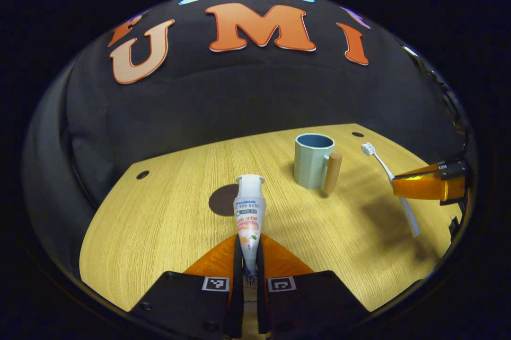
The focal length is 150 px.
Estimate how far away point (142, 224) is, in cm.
26.8
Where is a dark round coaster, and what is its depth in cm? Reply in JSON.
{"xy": [222, 197], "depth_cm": 33.5}
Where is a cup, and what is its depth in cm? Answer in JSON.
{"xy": [317, 165], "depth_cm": 27.0}
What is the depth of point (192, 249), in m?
0.218
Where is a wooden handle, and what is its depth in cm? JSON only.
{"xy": [336, 157], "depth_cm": 22.0}
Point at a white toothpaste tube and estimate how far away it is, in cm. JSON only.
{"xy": [250, 203], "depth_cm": 13.6}
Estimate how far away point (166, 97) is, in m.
0.436
